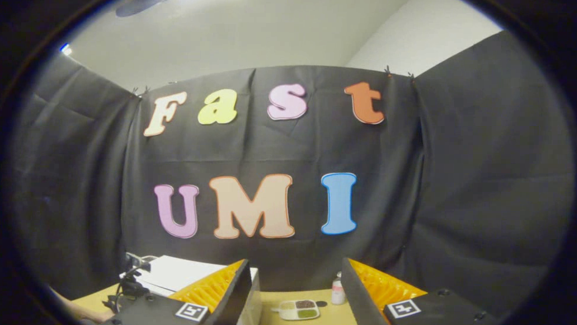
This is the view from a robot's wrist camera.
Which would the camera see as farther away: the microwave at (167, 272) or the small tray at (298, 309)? The small tray
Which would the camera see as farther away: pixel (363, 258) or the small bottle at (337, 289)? Pixel (363, 258)
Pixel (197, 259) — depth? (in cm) Approximately 71.2 centimetres
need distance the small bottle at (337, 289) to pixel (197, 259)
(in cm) Approximately 65.5 centimetres
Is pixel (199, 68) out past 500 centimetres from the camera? Nope
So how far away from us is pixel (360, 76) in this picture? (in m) Approximately 0.939 metres
